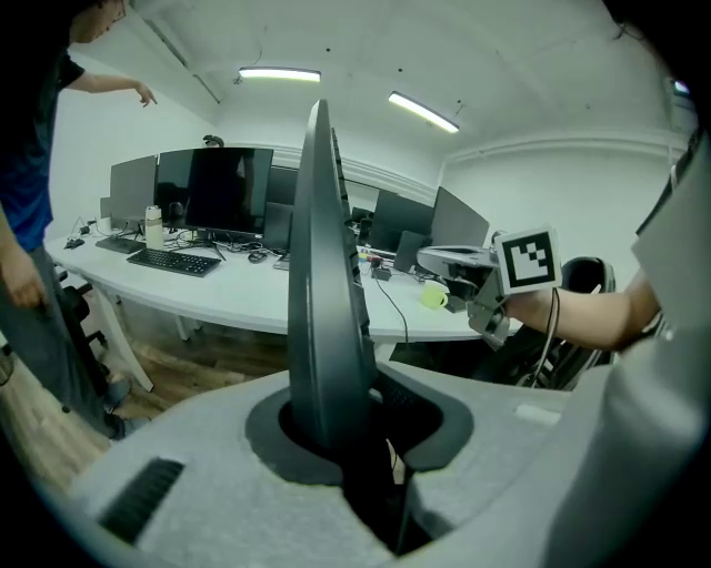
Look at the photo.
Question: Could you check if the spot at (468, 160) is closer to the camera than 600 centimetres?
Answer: yep

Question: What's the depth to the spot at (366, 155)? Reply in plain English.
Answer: Looks like 295.3 centimetres.

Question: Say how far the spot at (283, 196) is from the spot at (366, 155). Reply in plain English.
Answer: 297.5 centimetres

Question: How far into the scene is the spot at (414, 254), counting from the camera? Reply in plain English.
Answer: Somewhere near 100.3 centimetres.

